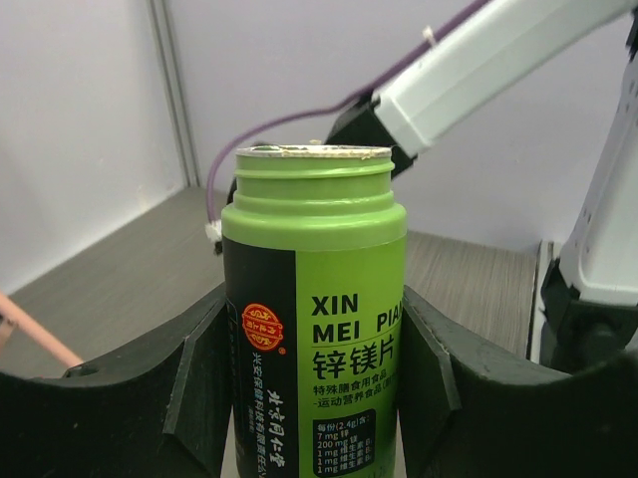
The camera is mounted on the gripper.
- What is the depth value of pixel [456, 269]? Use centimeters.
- approx. 66.3 cm
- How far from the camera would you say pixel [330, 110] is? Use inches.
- approx. 29.2 in
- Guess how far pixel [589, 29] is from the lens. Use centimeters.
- approx. 27.5 cm
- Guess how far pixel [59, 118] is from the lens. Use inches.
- approx. 27.5 in
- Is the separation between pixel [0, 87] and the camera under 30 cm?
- no
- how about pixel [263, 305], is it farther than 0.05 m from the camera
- yes
